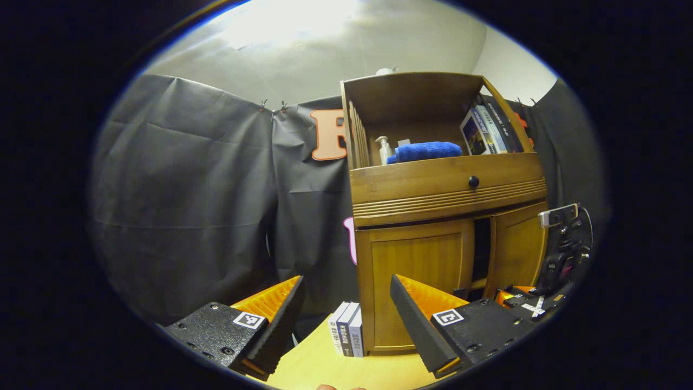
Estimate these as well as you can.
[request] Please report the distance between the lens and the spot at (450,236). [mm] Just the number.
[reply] 315
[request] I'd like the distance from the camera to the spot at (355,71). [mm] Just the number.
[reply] 995
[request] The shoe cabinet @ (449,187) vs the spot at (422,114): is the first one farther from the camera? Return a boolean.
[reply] false
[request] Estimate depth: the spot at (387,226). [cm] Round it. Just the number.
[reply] 36
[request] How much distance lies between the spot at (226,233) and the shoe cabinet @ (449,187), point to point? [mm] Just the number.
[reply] 664
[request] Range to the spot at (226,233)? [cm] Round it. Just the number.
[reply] 47
